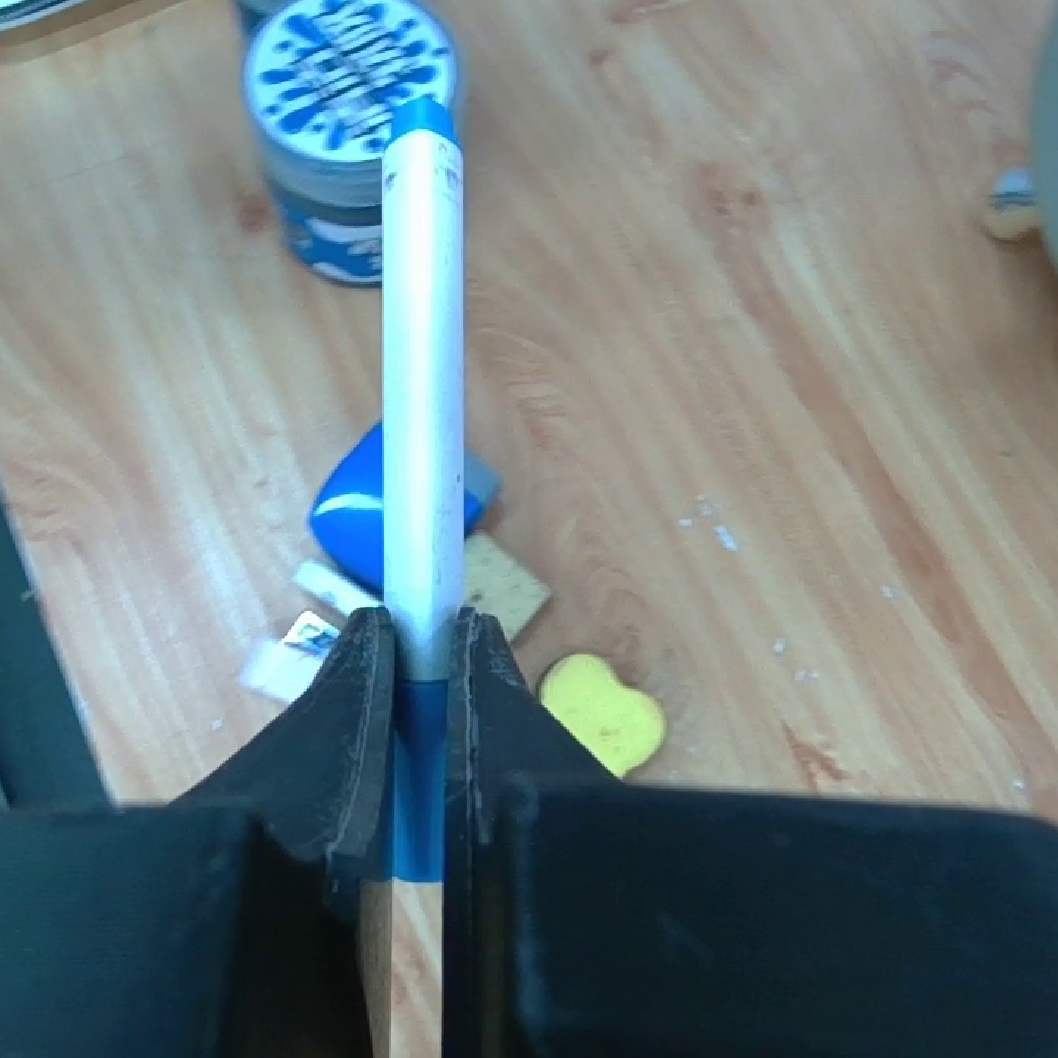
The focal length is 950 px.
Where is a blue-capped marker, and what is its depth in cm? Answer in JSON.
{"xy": [420, 420], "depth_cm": 14.6}
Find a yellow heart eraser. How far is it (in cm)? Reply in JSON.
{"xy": [610, 714], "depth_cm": 27.8}
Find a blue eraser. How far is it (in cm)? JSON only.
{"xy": [348, 509], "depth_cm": 28.9}
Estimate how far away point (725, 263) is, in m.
0.332
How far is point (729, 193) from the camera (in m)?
0.338
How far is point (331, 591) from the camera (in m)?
0.279
